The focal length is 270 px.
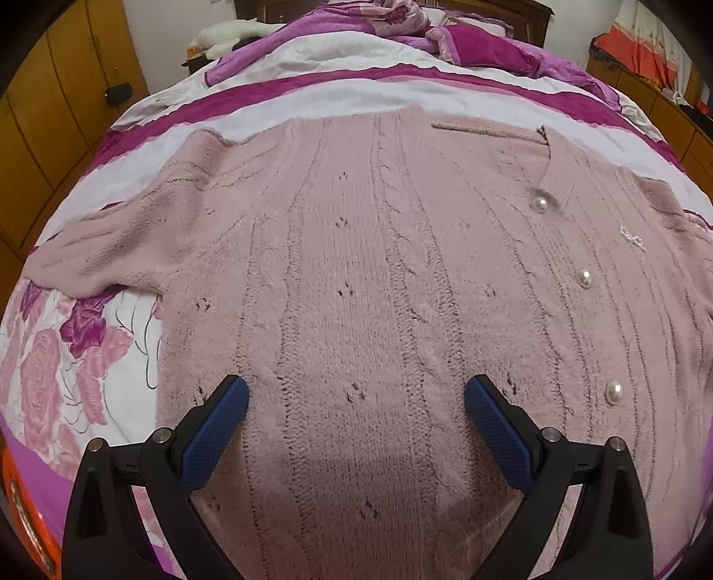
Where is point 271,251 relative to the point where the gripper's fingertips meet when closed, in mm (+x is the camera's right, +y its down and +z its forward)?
(-46, -61, 13)

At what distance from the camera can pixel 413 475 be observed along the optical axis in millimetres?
88

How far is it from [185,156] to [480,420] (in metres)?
0.247

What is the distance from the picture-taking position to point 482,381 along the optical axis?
9.5cm

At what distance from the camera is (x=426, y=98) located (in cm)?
26.2

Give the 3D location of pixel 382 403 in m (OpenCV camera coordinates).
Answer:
(0.010, 0.040, 0.101)

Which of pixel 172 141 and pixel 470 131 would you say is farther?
pixel 172 141

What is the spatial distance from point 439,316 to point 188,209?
16.8 cm

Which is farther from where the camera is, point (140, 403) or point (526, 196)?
point (526, 196)

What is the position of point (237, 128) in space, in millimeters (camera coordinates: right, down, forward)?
(-136, -195, 247)

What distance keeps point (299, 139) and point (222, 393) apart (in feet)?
0.677

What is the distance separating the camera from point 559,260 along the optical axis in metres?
0.131

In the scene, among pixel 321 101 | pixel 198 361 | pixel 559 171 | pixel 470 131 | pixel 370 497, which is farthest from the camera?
pixel 321 101

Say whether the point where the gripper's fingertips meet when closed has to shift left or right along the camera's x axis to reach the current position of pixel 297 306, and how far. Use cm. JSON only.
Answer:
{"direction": "left", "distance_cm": 2.7}

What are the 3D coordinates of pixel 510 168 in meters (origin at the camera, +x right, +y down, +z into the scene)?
(0.131, -0.111, 0.188)

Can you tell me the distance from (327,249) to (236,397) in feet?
0.281

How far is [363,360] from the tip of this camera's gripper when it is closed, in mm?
24

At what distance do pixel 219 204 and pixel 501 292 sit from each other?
0.186 meters

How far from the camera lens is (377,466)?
0.296 feet

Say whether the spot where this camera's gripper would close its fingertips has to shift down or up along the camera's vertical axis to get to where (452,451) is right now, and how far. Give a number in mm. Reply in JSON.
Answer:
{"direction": "down", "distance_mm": 25}

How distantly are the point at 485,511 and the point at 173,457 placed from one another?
0.376 ft

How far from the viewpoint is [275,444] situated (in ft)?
0.311

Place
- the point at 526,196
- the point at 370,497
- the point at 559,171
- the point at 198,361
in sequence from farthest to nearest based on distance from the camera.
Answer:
1. the point at 559,171
2. the point at 526,196
3. the point at 198,361
4. the point at 370,497

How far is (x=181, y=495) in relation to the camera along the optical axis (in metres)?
0.042

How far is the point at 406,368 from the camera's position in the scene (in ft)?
0.352

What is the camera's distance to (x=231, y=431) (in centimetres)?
8.7
